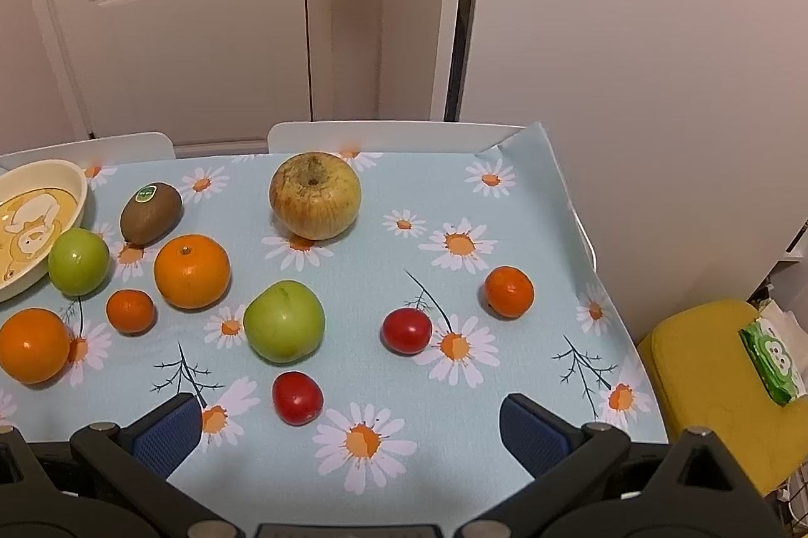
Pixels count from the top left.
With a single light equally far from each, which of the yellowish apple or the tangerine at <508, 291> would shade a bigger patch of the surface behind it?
the yellowish apple

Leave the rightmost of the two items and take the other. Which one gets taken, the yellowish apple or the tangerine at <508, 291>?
the yellowish apple

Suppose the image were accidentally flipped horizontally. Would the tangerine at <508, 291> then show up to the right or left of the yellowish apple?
left

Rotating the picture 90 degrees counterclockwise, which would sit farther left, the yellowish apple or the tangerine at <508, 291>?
the yellowish apple

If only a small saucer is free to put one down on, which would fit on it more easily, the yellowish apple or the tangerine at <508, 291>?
the tangerine

